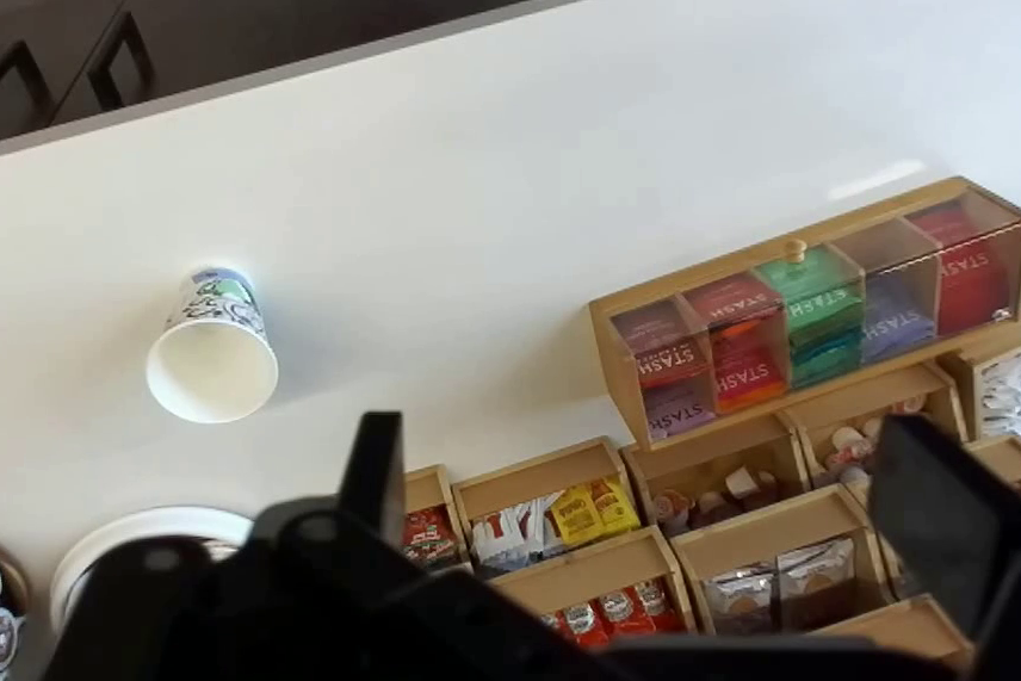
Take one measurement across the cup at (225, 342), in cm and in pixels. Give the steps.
Real size ≈ 10.3 cm
Opposite edges: (185, 419), (252, 293)
Size in the image = √((252 - 185)² + (419 - 293)²) = 143 px
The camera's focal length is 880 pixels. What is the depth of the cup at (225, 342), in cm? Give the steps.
Distance = focal length × real size / size in the image = 880 × 10.3 / 143 = 63.4 cm
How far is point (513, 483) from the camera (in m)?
0.862
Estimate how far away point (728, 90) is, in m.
0.698
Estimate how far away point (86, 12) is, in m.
1.082
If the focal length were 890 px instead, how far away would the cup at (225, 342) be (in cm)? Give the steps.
Distance = focal length × real size / size in the image = 890 × 10.3 / 143 = 64.1 cm
